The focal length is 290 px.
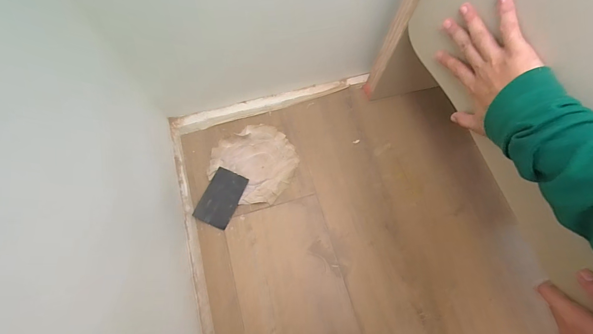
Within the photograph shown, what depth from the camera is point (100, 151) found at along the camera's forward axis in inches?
13.99

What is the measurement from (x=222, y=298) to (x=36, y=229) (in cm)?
35.0

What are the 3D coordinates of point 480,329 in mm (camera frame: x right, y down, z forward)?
(343, 302, 534)

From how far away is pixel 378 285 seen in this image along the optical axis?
55.1 centimetres

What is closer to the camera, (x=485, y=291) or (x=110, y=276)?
(x=110, y=276)

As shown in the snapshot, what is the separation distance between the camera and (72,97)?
0.33m

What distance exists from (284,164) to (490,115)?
0.40m

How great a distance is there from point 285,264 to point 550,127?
45.5 cm

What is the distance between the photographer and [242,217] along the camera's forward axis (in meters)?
0.59

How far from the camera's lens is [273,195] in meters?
0.60

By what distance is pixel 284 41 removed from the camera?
65.3 cm

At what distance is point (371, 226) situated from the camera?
0.59 metres

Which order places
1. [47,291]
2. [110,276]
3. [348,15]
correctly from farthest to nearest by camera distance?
[348,15] → [110,276] → [47,291]

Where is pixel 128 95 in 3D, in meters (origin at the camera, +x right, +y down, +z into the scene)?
(-0.253, -0.108, 0.431)

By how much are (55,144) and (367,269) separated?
520mm

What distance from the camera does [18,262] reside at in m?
0.22

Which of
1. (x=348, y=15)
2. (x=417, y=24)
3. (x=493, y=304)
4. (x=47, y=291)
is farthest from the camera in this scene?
(x=348, y=15)

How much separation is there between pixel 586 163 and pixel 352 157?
437 millimetres

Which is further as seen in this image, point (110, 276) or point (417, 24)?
point (417, 24)

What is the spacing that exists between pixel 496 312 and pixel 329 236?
0.35 meters

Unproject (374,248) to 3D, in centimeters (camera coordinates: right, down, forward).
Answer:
(15.6, 16.4, 57.4)

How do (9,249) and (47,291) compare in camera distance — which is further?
(47,291)

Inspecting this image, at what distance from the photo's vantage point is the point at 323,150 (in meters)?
0.65
